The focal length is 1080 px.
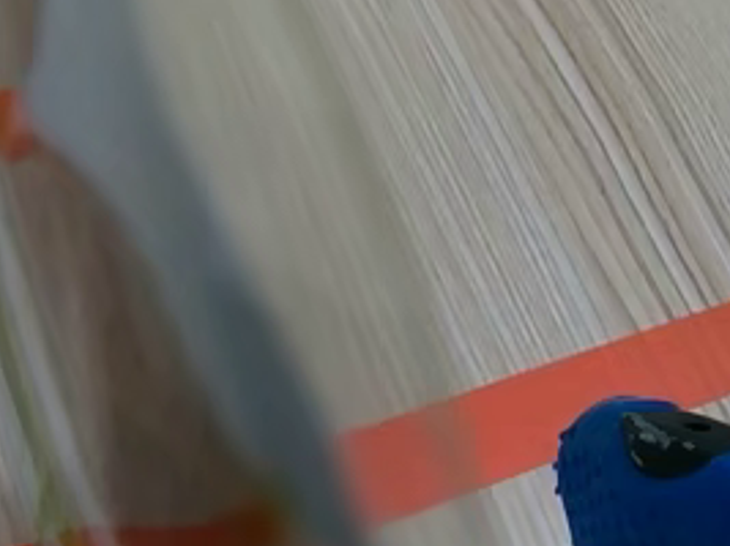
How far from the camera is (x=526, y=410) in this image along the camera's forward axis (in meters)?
0.229

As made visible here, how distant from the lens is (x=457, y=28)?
0.880 ft

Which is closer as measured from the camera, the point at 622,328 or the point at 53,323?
the point at 53,323

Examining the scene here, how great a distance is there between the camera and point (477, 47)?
0.267 m

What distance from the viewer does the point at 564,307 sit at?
0.796 ft

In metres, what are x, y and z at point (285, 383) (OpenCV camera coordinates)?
(-0.016, 0.023, 0.218)

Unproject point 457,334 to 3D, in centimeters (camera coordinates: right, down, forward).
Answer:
(1.9, 1.4, 23.3)

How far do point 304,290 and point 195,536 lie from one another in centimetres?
5.8

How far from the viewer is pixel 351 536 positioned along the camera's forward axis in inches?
8.19

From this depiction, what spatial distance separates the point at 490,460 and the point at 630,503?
120mm

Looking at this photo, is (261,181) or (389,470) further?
(261,181)

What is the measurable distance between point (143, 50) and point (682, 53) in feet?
0.436

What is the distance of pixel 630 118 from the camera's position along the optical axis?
0.270 metres

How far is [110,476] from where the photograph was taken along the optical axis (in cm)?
20.0

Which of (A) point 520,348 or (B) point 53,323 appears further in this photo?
(A) point 520,348

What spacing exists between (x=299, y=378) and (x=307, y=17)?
3.53 inches

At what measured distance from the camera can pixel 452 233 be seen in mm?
243

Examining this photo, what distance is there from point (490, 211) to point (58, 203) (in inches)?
3.75

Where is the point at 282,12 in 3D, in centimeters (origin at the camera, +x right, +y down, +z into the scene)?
(-2.0, -6.0, 25.7)

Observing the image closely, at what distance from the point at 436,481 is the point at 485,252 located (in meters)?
0.054

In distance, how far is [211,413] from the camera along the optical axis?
0.692 feet
